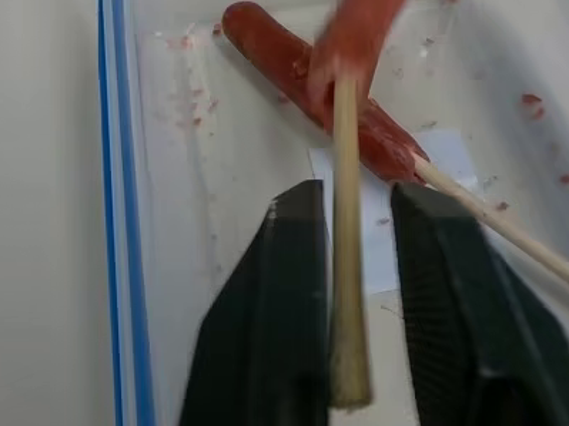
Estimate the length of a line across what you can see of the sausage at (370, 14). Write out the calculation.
Actual size ≈ 1.8 cm
Edge pixels: (339, 1), (390, 23)
Apparent size = √((390 − 339)² + (23 − 1)²) = 56 px
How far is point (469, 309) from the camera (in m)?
0.063
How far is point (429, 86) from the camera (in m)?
0.206
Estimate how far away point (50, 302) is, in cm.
16.2
